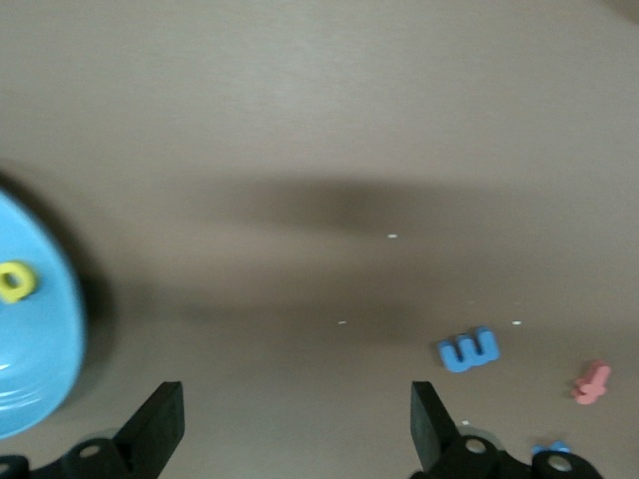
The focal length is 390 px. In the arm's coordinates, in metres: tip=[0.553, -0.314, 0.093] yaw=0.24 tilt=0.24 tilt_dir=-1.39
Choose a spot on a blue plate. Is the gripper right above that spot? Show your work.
Blue plate: at (43, 341)
Spot straight below the gripper: (308, 290)
Offset right in the picture ≈ -0.175 m
Offset up in the picture ≈ -0.027 m
Picture right, in the arm's axes = (cos(yaw), sin(yaw)) = (cos(0.24), sin(0.24)) = (0.971, 0.238)
Picture up, in the arm's axes = (-sin(yaw), cos(yaw)) = (-0.238, 0.971)
Move = offset right × picture right + offset up × picture up = -0.175 × (0.971, 0.238) + (-0.027) × (-0.238, 0.971) = (-0.163, -0.068) m
New position = tip + move = (0.553, -0.314) + (-0.163, -0.068) = (0.390, -0.382) m
Distance to move = √((-0.163)² + (-0.068)²) = 0.177 m
Lined up (within 0.02 m)? 0.177 ≥ 0.02, so no
